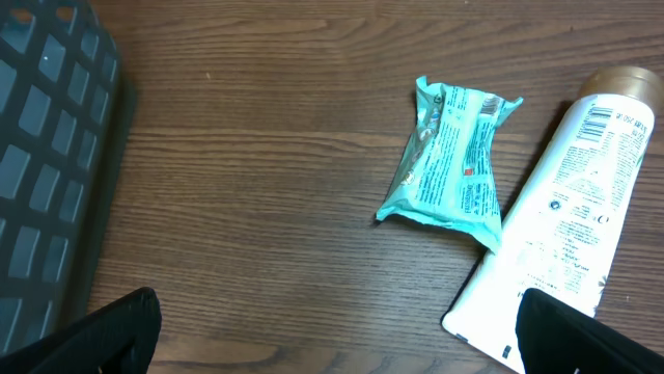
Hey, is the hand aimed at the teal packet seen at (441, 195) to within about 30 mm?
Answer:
No
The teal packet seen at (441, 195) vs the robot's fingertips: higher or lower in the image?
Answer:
In the image, the teal packet seen at (441, 195) appears higher than the robot's fingertips.
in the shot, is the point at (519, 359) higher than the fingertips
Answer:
No.
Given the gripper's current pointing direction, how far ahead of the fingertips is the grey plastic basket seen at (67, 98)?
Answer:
I'd say 136 mm.
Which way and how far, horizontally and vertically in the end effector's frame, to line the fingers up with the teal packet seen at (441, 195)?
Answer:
Shift 70 mm right and 28 mm down.
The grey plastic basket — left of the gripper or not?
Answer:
Yes
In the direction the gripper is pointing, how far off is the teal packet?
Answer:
124 mm ahead.
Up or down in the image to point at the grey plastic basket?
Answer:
Up, in its own frame.
